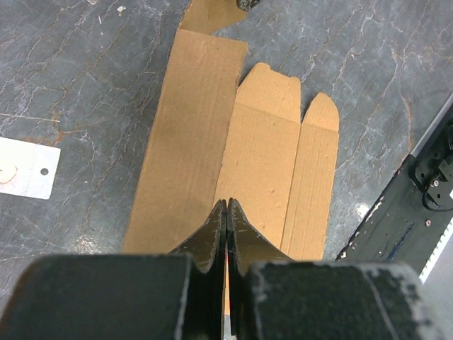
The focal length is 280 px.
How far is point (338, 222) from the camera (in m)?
0.330
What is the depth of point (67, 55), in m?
0.245
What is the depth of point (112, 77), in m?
0.257
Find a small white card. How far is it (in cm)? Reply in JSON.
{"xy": [35, 161], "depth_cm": 23.1}
